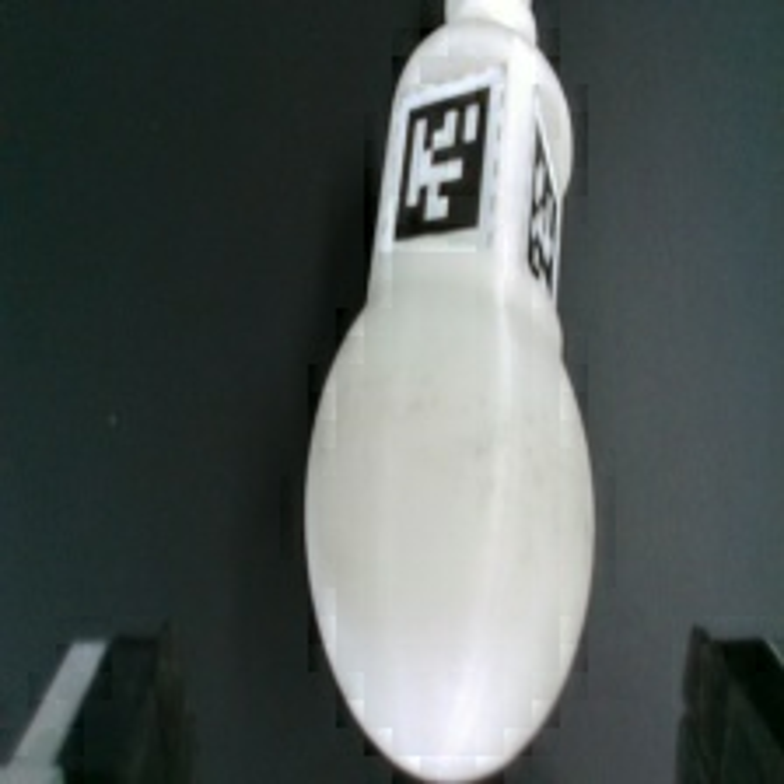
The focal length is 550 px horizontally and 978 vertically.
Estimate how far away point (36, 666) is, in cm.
13.7
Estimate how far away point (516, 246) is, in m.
0.110
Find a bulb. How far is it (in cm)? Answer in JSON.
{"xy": [449, 498], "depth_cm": 9.1}
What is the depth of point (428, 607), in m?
0.092
